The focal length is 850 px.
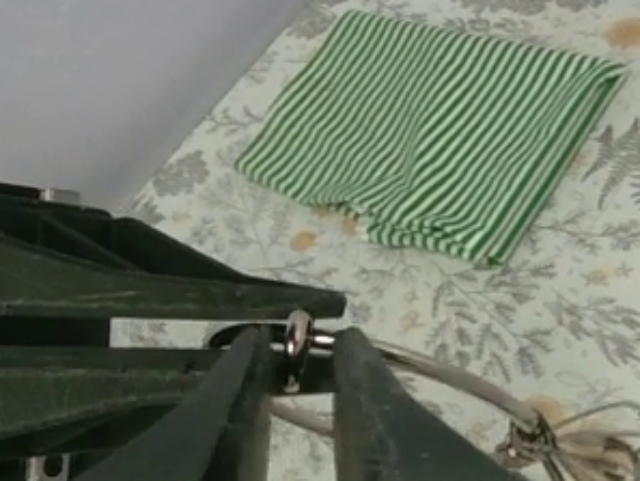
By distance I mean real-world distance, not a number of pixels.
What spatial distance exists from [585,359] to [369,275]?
0.573ft

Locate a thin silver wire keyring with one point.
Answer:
(440, 372)

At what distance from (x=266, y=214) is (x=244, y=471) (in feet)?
2.052

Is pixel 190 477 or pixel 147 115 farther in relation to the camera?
pixel 147 115

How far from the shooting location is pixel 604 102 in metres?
0.605

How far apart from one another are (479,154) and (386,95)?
11.7 cm

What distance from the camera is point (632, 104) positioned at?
1.964ft

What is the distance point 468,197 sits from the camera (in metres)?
0.598

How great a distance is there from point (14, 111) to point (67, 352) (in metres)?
0.681

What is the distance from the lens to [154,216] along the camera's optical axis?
78.4 centimetres

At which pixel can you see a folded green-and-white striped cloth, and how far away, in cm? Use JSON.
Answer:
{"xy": [440, 132], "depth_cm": 64.8}

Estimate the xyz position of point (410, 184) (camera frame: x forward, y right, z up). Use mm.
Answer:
(629, 67, 42)

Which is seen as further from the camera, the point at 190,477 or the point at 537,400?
the point at 537,400

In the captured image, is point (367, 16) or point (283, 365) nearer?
point (283, 365)

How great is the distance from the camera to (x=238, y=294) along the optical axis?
159 mm

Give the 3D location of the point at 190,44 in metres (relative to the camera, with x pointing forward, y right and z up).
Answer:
(0.865, -0.133, 0.202)

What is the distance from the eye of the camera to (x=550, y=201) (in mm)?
588

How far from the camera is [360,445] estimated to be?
96 millimetres

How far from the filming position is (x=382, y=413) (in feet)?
0.330
